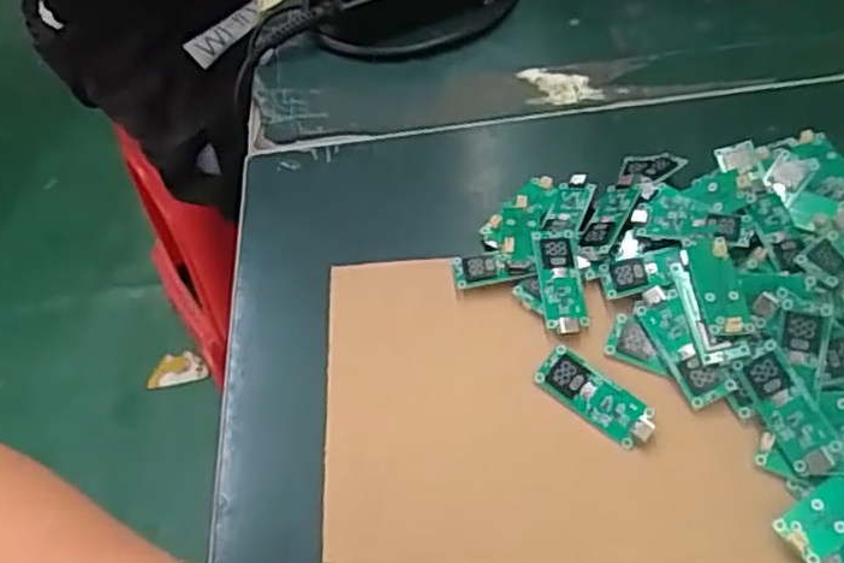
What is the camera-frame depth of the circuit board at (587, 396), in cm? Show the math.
Opposite edges: (543, 361), (651, 438)
True span across the line of sight ≈ 5.3 cm
Span in the image = √((651 − 543)² + (438 − 361)²) = 133 px
Focal length ≈ 780 px
Depth = focal length × true span / span in the image = 780 × 5.3 / 133 = 31.1 cm
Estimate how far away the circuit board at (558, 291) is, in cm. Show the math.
Opposite edges: (553, 235), (568, 336)
True span across the line of sight ≈ 4.5 cm
Span in the image = √((568 − 553)² + (336 − 235)²) = 102 px
Depth = focal length × true span / span in the image = 780 × 4.5 / 102 = 34.4 cm
